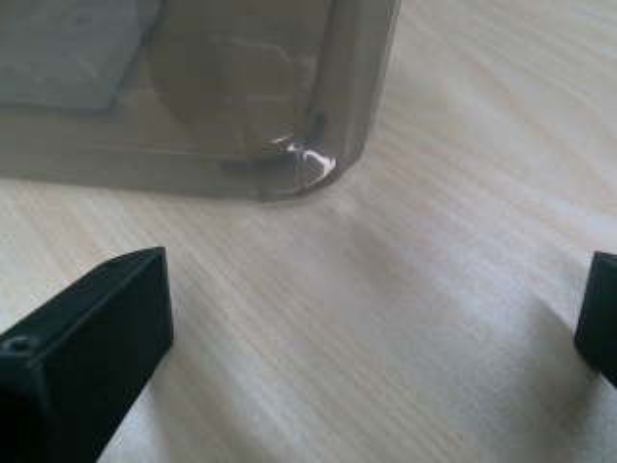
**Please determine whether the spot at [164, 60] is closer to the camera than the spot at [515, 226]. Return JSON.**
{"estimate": false}

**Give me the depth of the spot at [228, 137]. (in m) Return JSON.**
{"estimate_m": 0.123}

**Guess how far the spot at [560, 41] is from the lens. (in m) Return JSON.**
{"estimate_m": 0.139}

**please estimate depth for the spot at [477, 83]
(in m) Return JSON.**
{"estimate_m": 0.131}

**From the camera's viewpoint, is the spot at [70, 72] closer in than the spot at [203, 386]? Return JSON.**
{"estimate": false}

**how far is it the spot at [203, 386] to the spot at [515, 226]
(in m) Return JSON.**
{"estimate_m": 0.086}

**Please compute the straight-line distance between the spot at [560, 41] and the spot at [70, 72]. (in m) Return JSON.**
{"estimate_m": 0.164}

